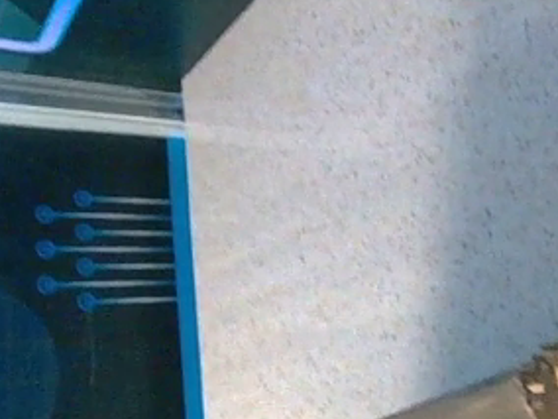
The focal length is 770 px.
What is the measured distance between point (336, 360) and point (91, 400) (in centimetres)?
33.7

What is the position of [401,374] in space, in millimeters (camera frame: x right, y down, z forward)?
(79, 105, 485)

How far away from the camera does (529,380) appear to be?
142 mm

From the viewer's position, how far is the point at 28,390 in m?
0.767

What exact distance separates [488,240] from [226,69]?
39.5cm

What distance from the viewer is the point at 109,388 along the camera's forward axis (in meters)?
0.801

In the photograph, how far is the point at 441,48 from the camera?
459 millimetres

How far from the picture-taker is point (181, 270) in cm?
85.6

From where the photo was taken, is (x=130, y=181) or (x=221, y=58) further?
(x=130, y=181)

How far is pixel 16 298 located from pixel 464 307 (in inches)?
19.85

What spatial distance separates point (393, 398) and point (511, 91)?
0.211m

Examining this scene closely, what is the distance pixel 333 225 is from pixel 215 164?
0.226 m

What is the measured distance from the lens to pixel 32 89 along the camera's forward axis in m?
0.817

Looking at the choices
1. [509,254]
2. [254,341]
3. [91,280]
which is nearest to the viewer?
[509,254]

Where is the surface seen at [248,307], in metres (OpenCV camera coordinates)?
(-0.025, 0.086, 0.685)

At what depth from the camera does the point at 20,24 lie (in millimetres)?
717

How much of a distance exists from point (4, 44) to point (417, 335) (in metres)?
0.498

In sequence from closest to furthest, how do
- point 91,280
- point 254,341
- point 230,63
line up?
point 254,341 → point 230,63 → point 91,280

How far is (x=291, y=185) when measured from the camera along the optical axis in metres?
0.623

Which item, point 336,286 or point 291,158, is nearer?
point 336,286

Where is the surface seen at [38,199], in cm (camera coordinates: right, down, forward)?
(-24.3, -1.1, 82.0)

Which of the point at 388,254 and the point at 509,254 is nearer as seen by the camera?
the point at 509,254

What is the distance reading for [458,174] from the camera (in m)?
0.442
